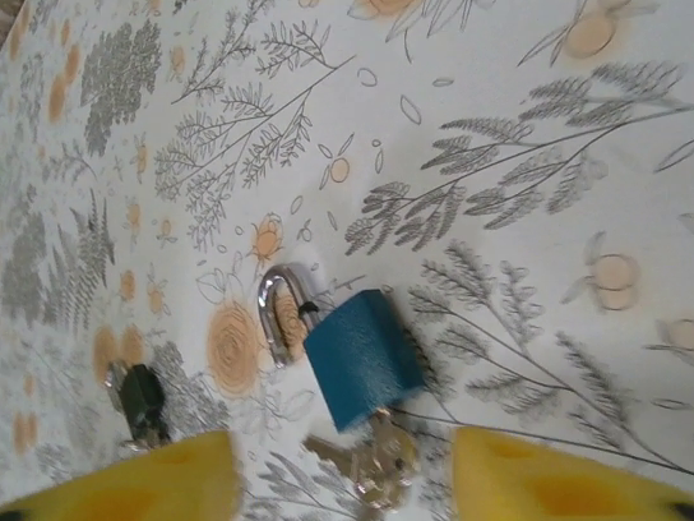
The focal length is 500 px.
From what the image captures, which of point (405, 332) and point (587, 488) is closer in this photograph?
point (587, 488)

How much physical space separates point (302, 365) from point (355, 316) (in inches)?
1.85

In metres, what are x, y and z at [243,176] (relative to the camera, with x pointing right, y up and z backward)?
(-0.047, 0.038, -0.226)

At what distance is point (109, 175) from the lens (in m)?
0.332

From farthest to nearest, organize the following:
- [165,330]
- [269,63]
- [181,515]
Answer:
[165,330], [269,63], [181,515]

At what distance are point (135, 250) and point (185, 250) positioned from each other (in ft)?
0.197

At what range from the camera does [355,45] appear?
182 mm

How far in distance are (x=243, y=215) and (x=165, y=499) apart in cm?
16.7

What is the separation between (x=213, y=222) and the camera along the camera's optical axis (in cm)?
24.1

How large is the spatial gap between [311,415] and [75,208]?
285 mm

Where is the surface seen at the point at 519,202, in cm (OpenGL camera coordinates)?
(4.7, 1.6, -13.7)

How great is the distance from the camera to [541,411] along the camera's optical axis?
0.130 metres

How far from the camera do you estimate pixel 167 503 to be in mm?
66

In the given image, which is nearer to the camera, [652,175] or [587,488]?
[587,488]

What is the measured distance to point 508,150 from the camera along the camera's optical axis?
0.460 ft

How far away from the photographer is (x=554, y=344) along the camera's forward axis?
129 millimetres

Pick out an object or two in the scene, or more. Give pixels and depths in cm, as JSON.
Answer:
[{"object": "flower-printed table cover", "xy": [641, 113], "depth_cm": 11.8}, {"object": "steel shackle", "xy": [268, 309], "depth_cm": 20.7}]

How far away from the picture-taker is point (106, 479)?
72 millimetres
